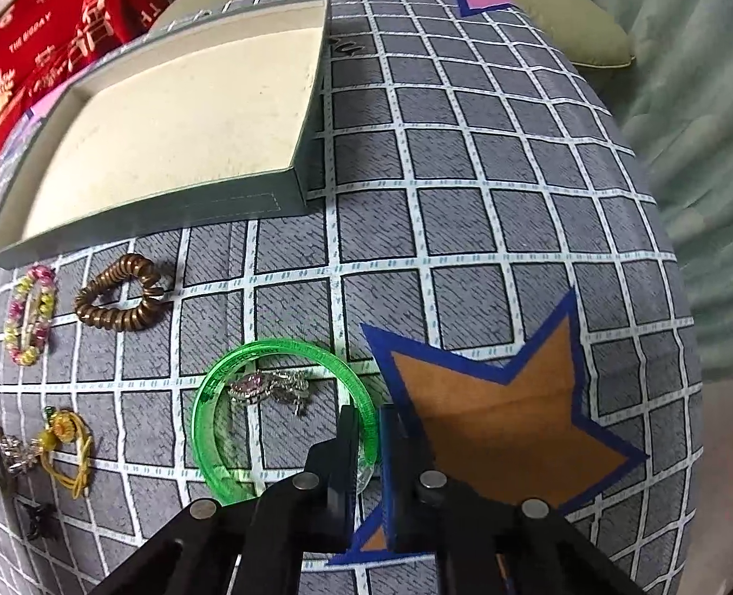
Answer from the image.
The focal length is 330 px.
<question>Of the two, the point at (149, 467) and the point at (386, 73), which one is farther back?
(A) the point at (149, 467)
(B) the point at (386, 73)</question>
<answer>(B)</answer>
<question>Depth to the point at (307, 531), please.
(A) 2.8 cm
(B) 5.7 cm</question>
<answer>(B)</answer>
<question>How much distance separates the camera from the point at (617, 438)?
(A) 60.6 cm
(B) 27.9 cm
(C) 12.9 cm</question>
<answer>(C)</answer>
